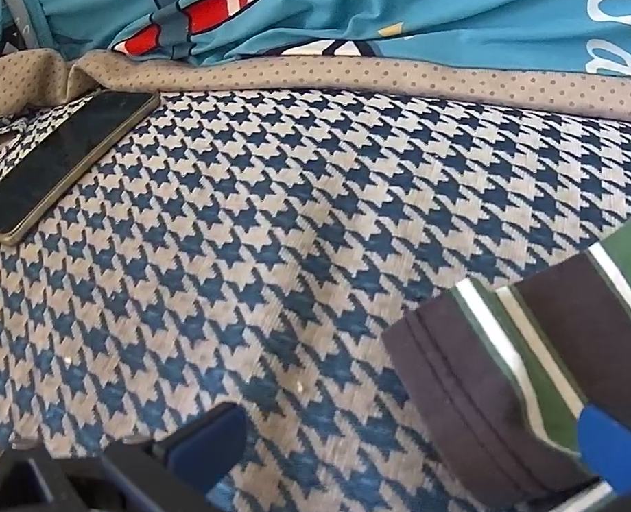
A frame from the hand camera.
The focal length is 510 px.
estimated depth of point column 86, row 391 = 21.9 cm
point column 516, row 371 z distance from camera = 16.9 cm
the houndstooth blanket near column 230, row 260 distance from lens = 25.5 cm
the dark phone near column 59, row 166 farther than point column 268, row 253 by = 8.5 cm
